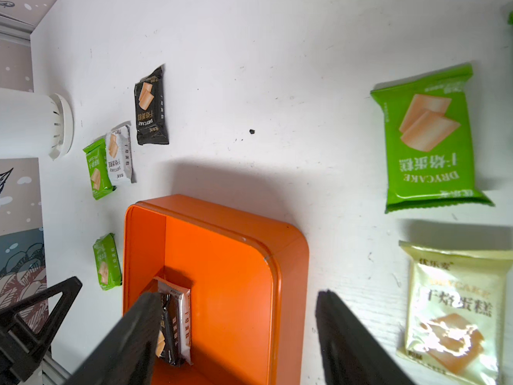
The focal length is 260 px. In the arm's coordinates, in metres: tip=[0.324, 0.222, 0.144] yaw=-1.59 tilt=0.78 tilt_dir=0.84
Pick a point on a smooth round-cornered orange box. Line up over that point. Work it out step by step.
Smooth round-cornered orange box: at (294, 260)
Spot straight below the gripper: (339, 229)
Error right in the picture ~ -0.025 m
Error up in the picture ~ -0.019 m
Picture right, in the arm's axes = (cos(yaw), sin(yaw)) = (cos(-1.59), sin(-1.59)) = (-0.019, -1.000)
Picture up, in the arm's axes = (-sin(yaw), cos(yaw)) = (1.000, -0.019)
Move = error right * picture right + error up * picture up = -0.025 * (-0.019, -1.000) + (-0.019) * (1.000, -0.019) = (-0.019, 0.025) m
Goal = tip + move = (0.324, 0.222) + (-0.019, 0.025) = (0.305, 0.247) m
Distance to move = sqrt((-0.019)**2 + 0.025**2) = 0.031 m
Lined up before the move (within 0.02 m)? 0.031 >= 0.02, so no
